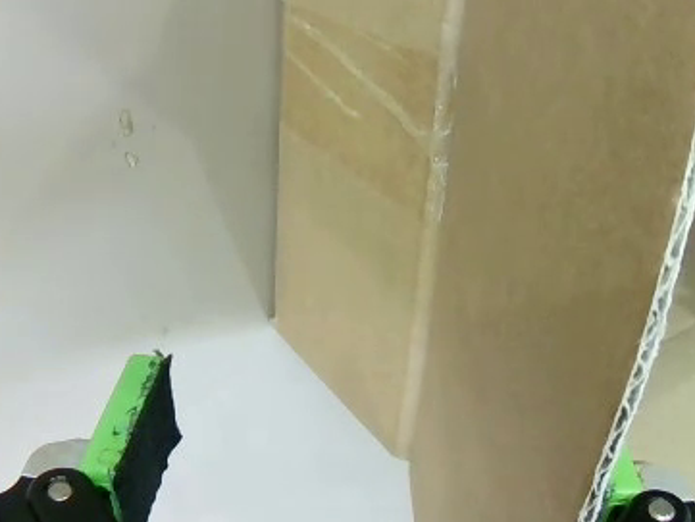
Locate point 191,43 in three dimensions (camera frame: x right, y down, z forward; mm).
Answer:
(-57, -79, 242)

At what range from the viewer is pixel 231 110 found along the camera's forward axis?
26.2 centimetres

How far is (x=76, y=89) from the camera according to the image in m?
0.23

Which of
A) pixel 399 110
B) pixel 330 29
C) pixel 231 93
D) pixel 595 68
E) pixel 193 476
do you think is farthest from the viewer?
pixel 193 476

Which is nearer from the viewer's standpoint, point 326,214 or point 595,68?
point 595,68

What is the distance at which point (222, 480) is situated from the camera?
33.7 centimetres

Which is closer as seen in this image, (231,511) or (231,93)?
(231,93)

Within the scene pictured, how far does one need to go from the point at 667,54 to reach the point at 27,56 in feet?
0.66

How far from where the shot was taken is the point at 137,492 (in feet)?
0.37

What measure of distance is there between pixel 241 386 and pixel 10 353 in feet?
0.36

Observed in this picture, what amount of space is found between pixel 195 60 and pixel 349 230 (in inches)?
3.42

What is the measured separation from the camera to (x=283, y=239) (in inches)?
11.27

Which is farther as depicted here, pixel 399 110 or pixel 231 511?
pixel 231 511

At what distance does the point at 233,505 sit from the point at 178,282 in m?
0.14

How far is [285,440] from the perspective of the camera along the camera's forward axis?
1.145 ft

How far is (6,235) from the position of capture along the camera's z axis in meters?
0.23

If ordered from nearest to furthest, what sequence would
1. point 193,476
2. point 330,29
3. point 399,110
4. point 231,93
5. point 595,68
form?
1. point 595,68
2. point 399,110
3. point 330,29
4. point 231,93
5. point 193,476

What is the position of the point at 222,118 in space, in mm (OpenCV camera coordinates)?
(-48, -55, 261)

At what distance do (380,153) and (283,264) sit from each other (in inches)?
4.12

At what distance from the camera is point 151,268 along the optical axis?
270 millimetres

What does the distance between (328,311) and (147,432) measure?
140 millimetres

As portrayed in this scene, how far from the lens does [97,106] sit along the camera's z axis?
23.3 cm

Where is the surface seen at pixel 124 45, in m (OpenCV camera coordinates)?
(-0.078, -0.075, 0.229)
